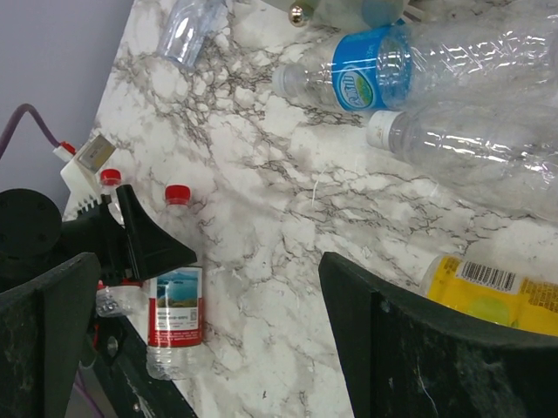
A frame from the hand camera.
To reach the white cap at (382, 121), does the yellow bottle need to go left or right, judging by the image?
left
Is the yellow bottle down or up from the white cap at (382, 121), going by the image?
down
